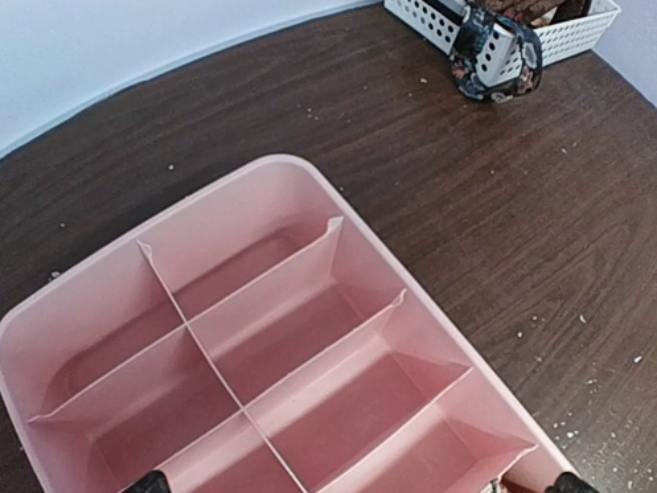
Prompt: How far is the surface at x=356, y=249 located from the surface at x=582, y=411 (meters)?
Response: About 0.225 meters

Prompt: How far is the surface at x=261, y=204 located from the surface at x=442, y=454 (meters)?
Response: About 0.217 meters

Prompt: How far is the surface at x=140, y=267 located from the surface at x=422, y=455 (meters)?
Response: About 0.228 meters

Prompt: Which is the more distant of the surface at x=356, y=249 and the surface at x=517, y=296?
Response: The surface at x=517, y=296

